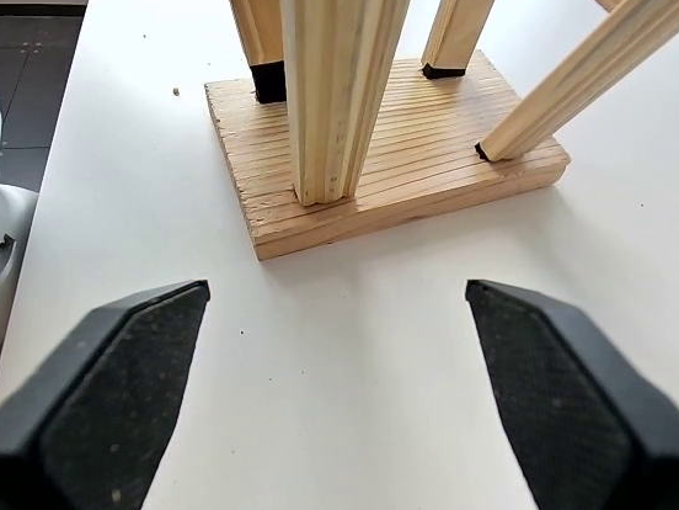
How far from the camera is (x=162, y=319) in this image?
0.261ft

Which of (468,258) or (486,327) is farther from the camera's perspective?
(468,258)

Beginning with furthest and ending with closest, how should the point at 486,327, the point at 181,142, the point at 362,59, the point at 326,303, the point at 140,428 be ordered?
the point at 181,142, the point at 326,303, the point at 362,59, the point at 486,327, the point at 140,428

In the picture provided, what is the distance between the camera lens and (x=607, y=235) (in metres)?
0.241

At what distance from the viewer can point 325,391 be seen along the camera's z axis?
0.177 metres

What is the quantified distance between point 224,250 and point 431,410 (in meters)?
0.139

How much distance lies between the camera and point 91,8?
320 millimetres

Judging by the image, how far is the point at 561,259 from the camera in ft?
0.752

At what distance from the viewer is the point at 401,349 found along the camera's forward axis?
0.191m

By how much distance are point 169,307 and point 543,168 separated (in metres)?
0.234

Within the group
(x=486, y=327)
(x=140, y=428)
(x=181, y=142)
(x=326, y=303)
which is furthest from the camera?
(x=181, y=142)

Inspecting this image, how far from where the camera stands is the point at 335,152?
17.6 cm

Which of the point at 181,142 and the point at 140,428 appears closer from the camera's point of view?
the point at 140,428

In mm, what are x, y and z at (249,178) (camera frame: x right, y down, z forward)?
(-51, -43, 213)

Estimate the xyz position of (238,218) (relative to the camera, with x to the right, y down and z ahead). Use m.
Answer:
(-0.061, -0.021, 0.227)

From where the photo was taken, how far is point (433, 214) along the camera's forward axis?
0.236 metres

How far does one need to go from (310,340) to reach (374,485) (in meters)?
0.071

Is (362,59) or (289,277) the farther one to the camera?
(289,277)

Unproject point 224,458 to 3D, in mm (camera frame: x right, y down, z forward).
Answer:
(-49, 88, 160)

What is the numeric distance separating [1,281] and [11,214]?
4.0 cm

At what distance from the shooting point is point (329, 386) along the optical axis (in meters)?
0.179

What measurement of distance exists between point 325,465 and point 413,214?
14.4 centimetres

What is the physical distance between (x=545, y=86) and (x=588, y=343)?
17.4 cm
